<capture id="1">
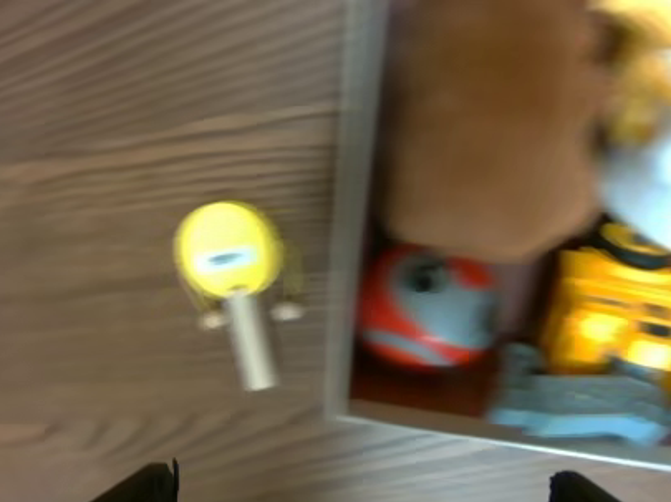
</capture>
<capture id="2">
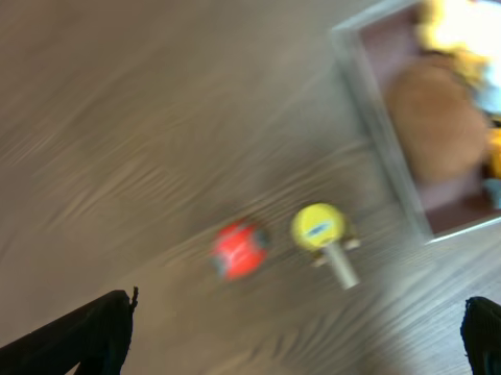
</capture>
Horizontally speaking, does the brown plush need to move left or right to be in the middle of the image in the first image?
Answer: left
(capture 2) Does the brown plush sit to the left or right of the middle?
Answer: right
